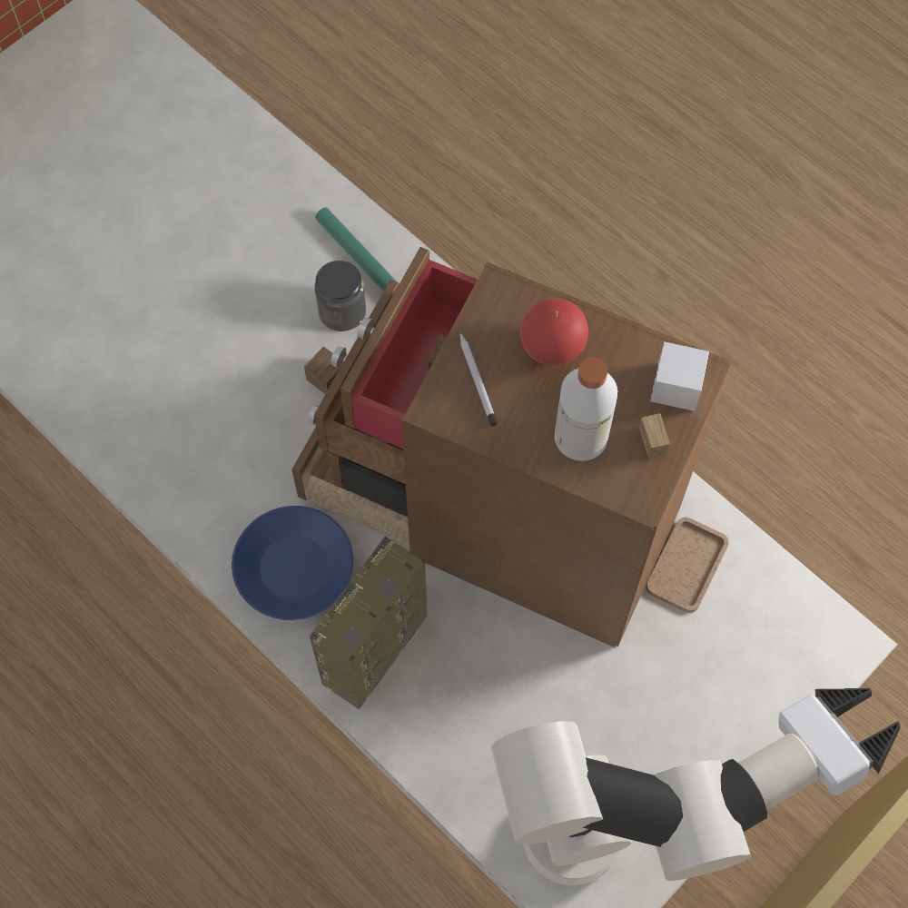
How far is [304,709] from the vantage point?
283.3 centimetres

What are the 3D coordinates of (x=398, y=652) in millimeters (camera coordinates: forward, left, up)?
(2082, 74, -264)

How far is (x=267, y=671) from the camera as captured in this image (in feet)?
9.390

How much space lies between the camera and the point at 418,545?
6.887 ft

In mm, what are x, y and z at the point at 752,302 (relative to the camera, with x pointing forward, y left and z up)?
(3183, -606, 307)

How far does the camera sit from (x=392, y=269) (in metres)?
2.342

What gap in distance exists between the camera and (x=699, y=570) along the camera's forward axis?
2143 mm

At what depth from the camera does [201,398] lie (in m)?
2.253

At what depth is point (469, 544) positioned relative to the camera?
200.7 centimetres

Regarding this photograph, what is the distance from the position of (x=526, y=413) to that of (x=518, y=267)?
1.494 meters

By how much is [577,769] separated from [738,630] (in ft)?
1.804

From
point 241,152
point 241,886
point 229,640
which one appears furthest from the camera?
point 229,640

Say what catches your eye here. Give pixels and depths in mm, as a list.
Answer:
- bottle (586, 410): 1631 mm
- tray (687, 565): 2147 mm

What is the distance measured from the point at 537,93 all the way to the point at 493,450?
1833 mm

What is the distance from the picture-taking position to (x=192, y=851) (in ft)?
8.952

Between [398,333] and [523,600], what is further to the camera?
[523,600]

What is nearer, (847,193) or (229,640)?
(229,640)

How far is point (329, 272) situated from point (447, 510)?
1.540 feet
